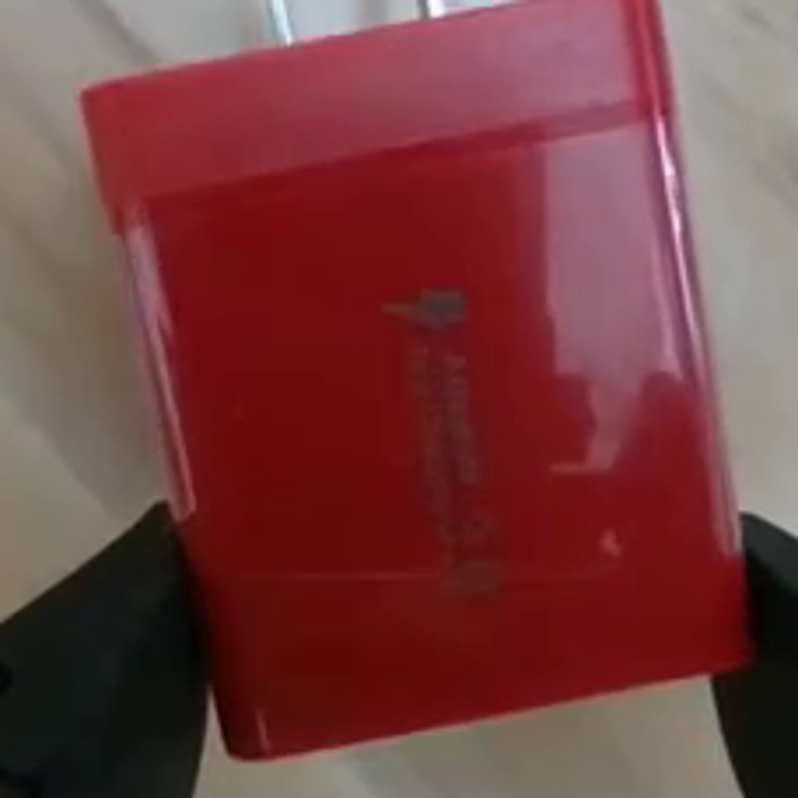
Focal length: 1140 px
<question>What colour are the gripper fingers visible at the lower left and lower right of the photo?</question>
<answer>The gripper fingers are black.</answer>
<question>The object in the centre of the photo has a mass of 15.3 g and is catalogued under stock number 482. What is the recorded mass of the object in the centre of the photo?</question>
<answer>15.3 g</answer>
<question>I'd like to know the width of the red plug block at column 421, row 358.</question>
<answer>0.042 metres.</answer>
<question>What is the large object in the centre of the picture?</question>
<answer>A red plug adapter</answer>
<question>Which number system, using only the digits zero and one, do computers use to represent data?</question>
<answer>The binary system</answer>
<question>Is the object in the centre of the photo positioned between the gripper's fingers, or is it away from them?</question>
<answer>The object is positioned between the gripper's fingers.</answer>
